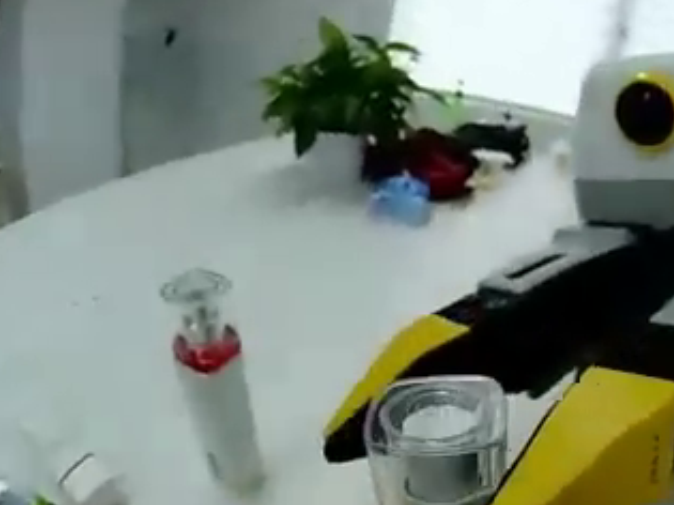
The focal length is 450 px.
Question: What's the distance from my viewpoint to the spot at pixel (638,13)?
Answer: 1540 millimetres

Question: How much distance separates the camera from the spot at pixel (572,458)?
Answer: 61 millimetres

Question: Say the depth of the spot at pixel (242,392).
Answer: 283 millimetres

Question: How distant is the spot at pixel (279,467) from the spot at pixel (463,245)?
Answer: 526 millimetres

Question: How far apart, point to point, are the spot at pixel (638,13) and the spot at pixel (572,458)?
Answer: 2281 millimetres

